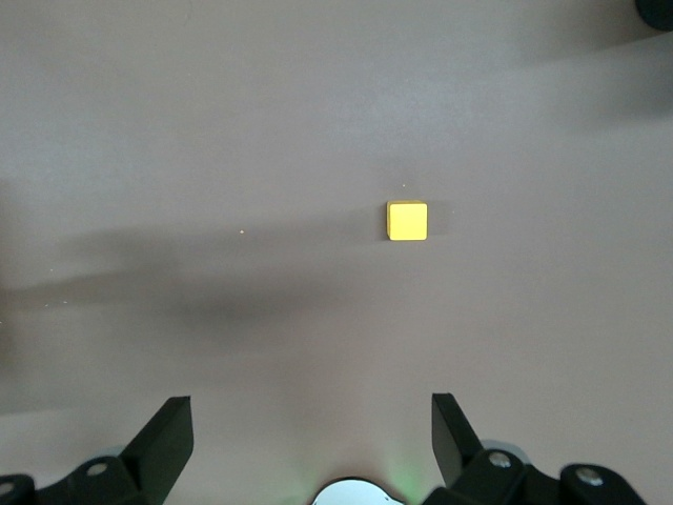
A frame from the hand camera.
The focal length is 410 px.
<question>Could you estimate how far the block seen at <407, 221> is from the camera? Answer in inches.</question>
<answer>21.4 in</answer>
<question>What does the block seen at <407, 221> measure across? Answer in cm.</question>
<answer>5.4 cm</answer>
